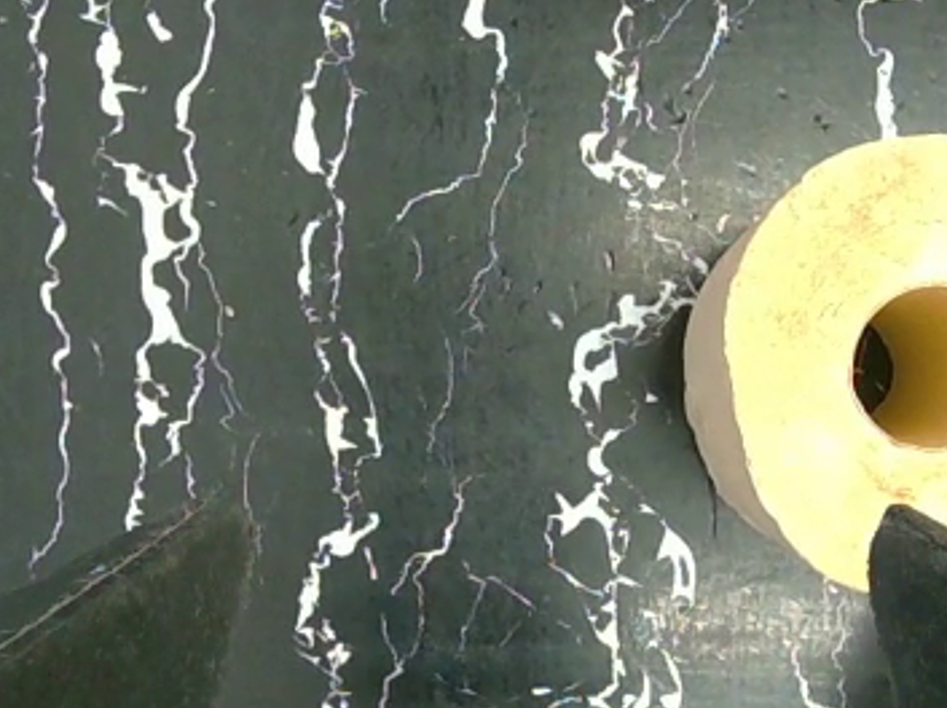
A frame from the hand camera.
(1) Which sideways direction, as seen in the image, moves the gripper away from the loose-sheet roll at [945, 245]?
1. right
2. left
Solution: 2.
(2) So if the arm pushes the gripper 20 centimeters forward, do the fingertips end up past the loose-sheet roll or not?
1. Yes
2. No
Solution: 1.
